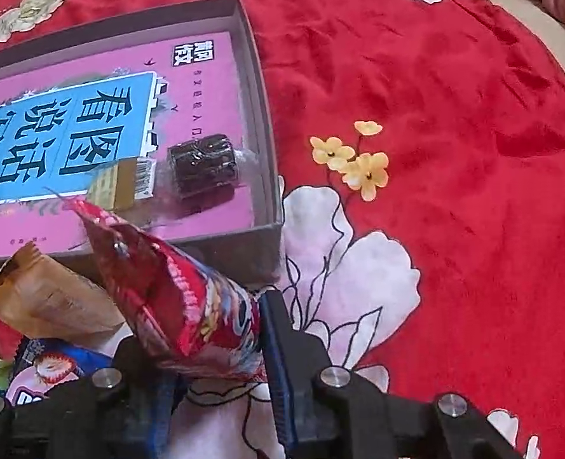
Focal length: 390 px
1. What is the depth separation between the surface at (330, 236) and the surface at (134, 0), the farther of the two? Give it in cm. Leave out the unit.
15.2
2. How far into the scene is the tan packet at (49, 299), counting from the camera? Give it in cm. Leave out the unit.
10.5
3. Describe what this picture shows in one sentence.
A black gripper holds a red snack packet near an open box with a pink and blue printed bottom, with other wrapped items around it on a red floral cloth.
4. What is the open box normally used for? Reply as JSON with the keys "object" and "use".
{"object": "open box", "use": "storing or carrying things"}
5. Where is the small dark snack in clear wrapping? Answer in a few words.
inside the open box
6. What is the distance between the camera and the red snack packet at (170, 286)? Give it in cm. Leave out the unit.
7.4
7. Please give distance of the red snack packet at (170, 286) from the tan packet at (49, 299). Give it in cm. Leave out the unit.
5.9
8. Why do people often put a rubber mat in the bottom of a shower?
It helps keep them from slipping on the wet surface.
